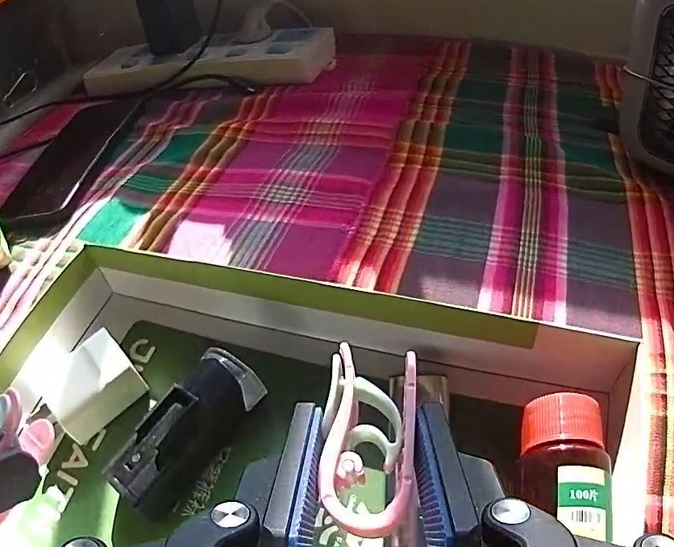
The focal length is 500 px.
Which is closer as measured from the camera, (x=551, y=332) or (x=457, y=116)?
(x=551, y=332)

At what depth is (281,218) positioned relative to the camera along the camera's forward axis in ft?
0.863

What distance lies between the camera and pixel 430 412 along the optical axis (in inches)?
4.36

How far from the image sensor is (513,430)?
0.531 feet

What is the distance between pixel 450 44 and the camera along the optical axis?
41.2 cm

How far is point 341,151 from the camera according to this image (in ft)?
0.991

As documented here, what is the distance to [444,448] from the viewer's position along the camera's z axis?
96 millimetres

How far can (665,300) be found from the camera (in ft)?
0.639

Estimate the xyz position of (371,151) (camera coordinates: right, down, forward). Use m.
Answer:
(0.021, -0.075, 0.297)

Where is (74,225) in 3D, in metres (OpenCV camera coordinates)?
(-0.167, -0.032, 0.284)

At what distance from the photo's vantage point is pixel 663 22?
0.652 ft

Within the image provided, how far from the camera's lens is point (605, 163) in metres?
0.269

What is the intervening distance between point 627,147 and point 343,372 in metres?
0.249

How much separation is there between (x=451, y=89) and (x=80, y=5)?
1.581 ft

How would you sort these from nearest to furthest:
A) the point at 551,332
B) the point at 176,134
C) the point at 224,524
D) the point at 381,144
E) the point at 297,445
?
the point at 224,524 → the point at 297,445 → the point at 551,332 → the point at 381,144 → the point at 176,134

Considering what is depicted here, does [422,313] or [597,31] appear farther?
[597,31]

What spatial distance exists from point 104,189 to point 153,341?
151mm

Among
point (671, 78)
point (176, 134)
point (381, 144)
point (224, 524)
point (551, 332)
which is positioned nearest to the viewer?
point (224, 524)

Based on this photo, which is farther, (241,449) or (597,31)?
(597,31)

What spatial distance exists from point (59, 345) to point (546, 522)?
21.4 cm

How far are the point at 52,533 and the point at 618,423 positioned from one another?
213 millimetres

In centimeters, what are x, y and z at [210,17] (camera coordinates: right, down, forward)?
(-13.5, -27.1, 46.4)

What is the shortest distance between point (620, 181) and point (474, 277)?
12.4 centimetres
